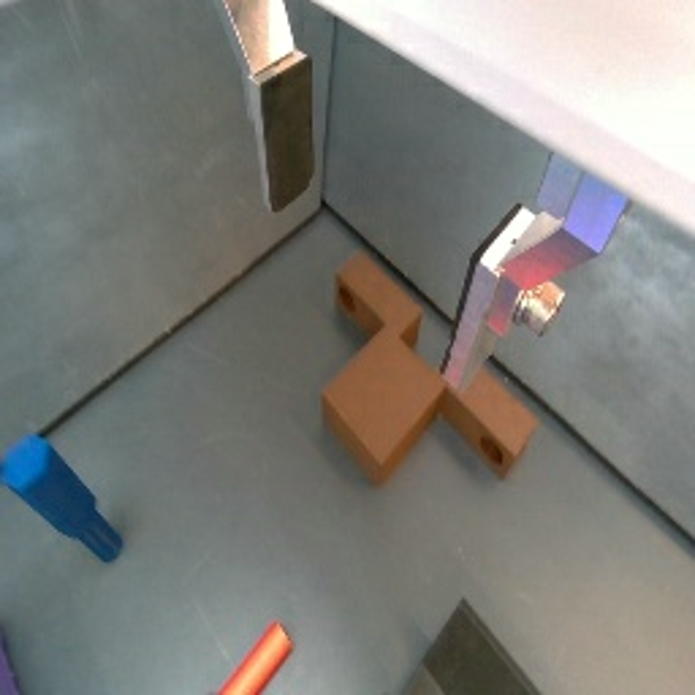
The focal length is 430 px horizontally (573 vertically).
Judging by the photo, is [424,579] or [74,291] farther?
[74,291]

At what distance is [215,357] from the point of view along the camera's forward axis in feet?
1.180

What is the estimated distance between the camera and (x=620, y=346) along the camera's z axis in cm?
30.8

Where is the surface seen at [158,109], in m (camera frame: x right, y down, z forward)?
(-0.150, -0.150, 0.350)

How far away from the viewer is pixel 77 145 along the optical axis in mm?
320

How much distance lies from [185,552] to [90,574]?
2.43 inches

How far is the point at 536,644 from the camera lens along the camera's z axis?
0.261 m

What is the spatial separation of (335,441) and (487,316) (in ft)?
0.705

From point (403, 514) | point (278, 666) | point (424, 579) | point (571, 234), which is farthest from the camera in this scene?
point (403, 514)

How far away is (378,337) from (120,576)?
218 mm

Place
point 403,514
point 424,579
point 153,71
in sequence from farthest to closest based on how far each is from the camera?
point 153,71 → point 403,514 → point 424,579

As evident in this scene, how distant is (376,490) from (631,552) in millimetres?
176

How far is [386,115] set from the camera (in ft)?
1.333

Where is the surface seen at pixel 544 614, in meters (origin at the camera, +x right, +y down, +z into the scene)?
(0.131, 0.127, 0.269)

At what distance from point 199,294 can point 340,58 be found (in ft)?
0.763

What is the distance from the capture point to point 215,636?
262mm

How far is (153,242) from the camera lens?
0.352 m

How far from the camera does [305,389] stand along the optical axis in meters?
0.346

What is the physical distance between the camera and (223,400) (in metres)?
0.340

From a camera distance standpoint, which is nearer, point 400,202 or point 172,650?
point 172,650

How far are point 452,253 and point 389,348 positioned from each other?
0.324ft

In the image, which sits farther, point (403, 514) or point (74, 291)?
point (74, 291)

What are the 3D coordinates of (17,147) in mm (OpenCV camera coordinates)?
(-230, -109, 301)
